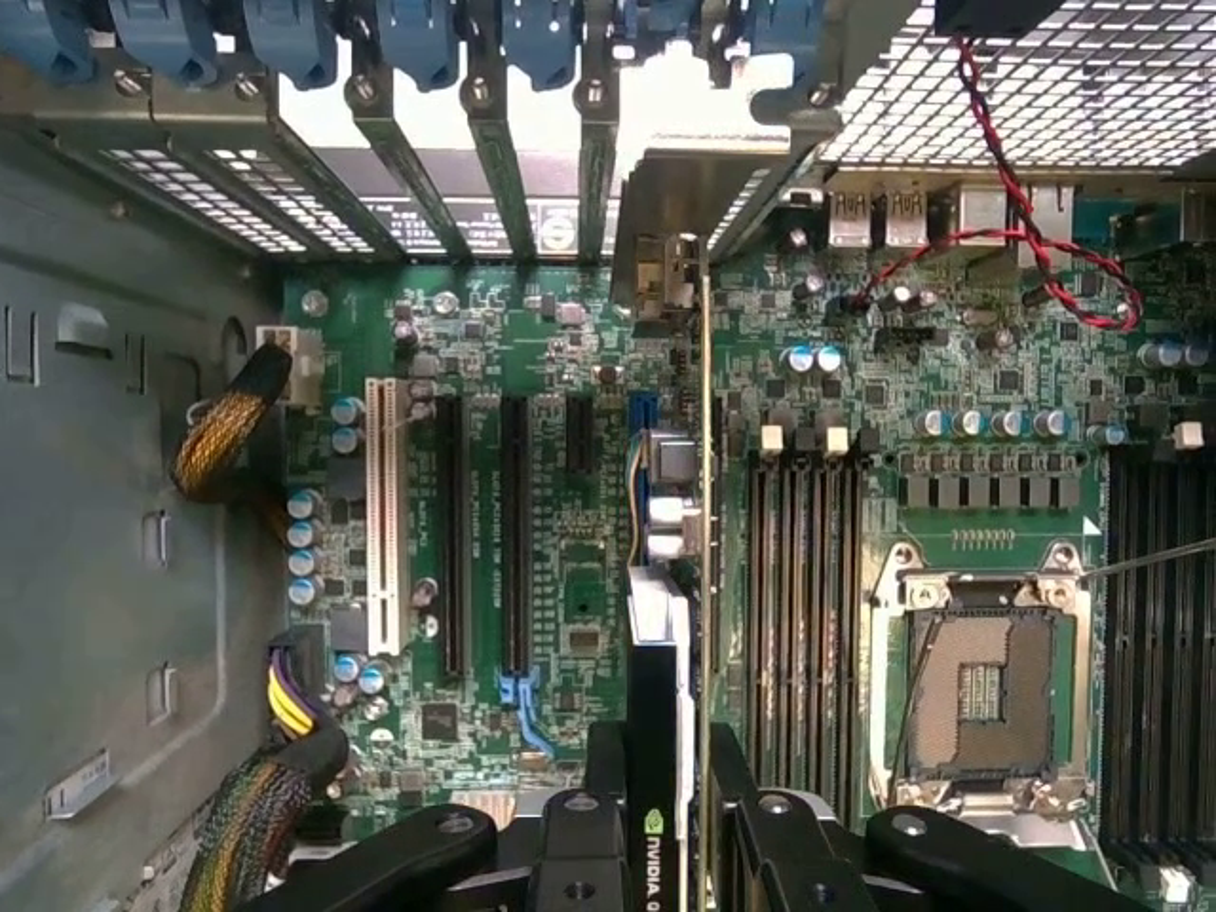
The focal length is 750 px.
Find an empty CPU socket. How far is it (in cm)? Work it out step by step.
Pixel: (977, 694)
Opposite edges: (980, 778), (988, 610)
Size in pixels = sqrt((988 - 980)**2 + (778 - 610)**2) = 168 px
Actual size ~ 5.8 cm
Depth = focal length * actual size / size in pixels = 750 * 5.8 / 168 = 25.9 cm
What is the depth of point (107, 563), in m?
0.164
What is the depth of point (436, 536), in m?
0.245
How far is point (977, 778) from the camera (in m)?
0.252
